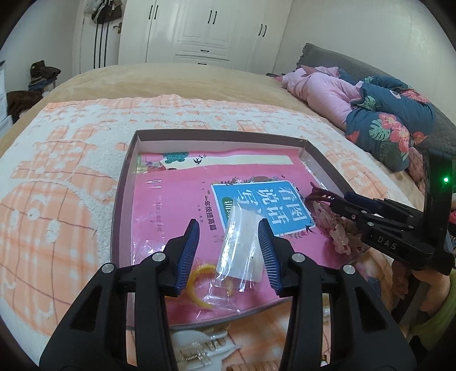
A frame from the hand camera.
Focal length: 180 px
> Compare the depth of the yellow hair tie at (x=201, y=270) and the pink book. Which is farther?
The pink book sits farther back.
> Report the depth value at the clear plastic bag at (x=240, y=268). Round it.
Estimated at 13 cm.
